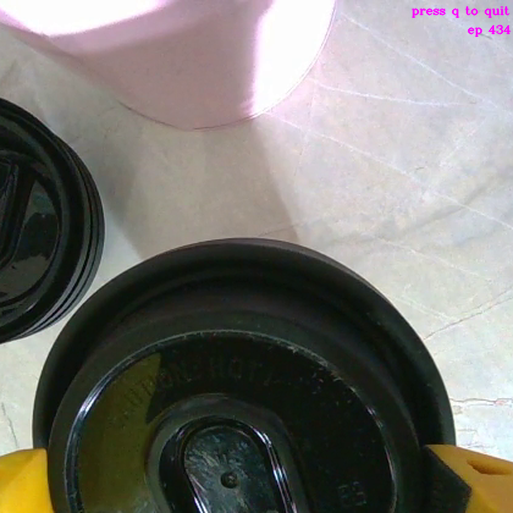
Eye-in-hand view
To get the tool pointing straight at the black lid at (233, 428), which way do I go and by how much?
0.0 centimeters left and 1.2 centimeters up
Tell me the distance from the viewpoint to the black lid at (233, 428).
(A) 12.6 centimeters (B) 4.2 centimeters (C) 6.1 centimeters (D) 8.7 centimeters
(D) 8.7 centimeters
